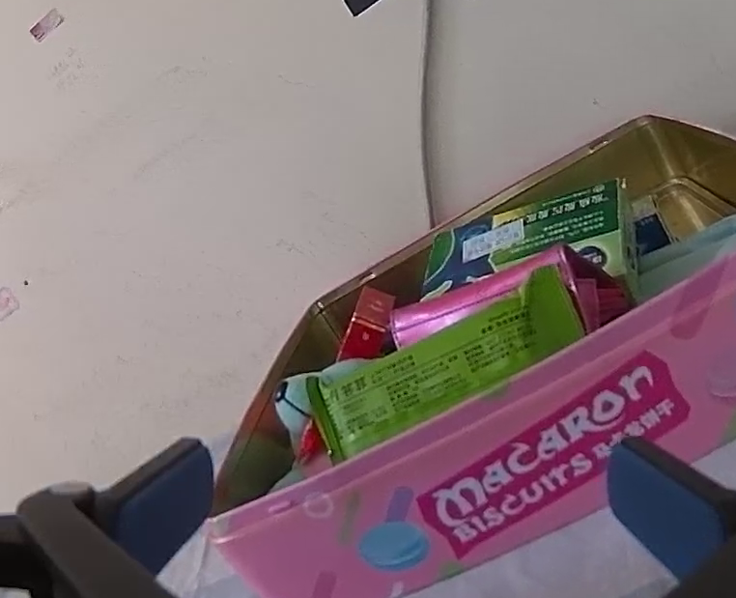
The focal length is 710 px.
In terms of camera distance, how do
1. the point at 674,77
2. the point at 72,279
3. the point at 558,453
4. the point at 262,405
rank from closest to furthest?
the point at 558,453, the point at 262,405, the point at 674,77, the point at 72,279

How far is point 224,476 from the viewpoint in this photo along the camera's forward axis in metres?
0.34

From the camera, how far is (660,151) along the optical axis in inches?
19.21

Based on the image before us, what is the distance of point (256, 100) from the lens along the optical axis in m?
0.54

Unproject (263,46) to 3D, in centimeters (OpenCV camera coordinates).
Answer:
(-8.2, -19.2, 52.8)

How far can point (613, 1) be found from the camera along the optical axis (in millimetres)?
502

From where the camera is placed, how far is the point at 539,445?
25.5cm

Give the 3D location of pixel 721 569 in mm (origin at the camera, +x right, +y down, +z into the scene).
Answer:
(38, 30, 69)

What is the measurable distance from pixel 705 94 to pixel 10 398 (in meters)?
0.69

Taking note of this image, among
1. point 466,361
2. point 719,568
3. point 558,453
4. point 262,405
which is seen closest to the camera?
point 719,568

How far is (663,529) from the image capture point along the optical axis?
10.5cm

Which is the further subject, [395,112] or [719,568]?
[395,112]

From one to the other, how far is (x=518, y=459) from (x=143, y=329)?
435mm

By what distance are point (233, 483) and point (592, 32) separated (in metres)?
0.42

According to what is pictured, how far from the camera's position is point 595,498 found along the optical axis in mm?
262

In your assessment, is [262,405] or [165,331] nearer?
[262,405]

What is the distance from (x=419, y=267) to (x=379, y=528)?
299 mm

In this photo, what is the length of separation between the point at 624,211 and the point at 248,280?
1.065ft

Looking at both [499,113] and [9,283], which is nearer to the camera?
[499,113]

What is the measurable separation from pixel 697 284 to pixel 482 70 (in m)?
0.34

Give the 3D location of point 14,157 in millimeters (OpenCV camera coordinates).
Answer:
(-309, -119, 564)

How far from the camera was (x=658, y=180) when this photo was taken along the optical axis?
50.0 cm

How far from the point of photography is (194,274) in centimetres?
59.2
